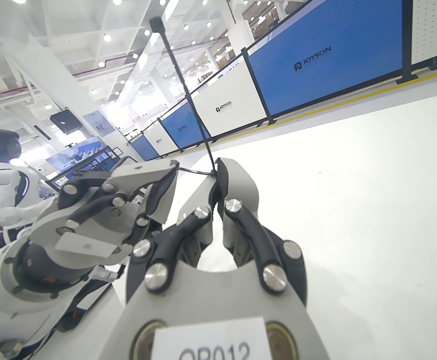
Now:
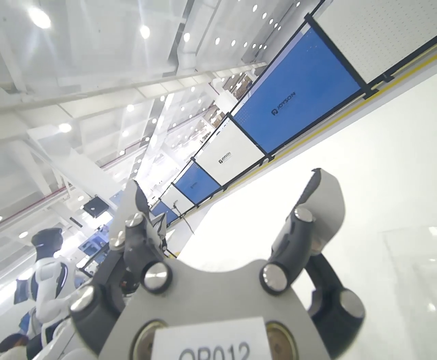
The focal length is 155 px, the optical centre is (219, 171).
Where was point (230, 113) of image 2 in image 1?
[246, 50]
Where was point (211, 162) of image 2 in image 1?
[206, 108]
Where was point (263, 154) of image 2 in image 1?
[265, 115]
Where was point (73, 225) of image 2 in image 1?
[39, 135]
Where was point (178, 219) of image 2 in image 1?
[159, 159]
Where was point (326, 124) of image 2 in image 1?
[344, 100]
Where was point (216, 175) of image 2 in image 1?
[208, 124]
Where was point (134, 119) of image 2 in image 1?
[121, 21]
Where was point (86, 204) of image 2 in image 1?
[55, 116]
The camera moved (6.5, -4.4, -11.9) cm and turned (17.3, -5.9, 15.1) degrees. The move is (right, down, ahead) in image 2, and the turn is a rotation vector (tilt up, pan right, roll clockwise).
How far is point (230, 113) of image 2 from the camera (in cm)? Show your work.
Same point in image 1: (246, 50)
Lens distortion: small
Corrected for the turn = (246, 50) rotated by (-17.3, 5.9, -15.1) degrees = (235, 107)
Disparity in y = 107 - 113 = -6 px, too small to triangulate
Estimated depth ≈ 246.0 cm
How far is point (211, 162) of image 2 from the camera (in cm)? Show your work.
Same point in image 1: (206, 108)
Lens distortion: small
Corrected for the turn = (206, 108) rotated by (-17.3, 5.9, -15.1) degrees = (213, 161)
Disparity in x = 213 - 211 = 2 px, too small to triangulate
Estimated depth ≈ 312.7 cm
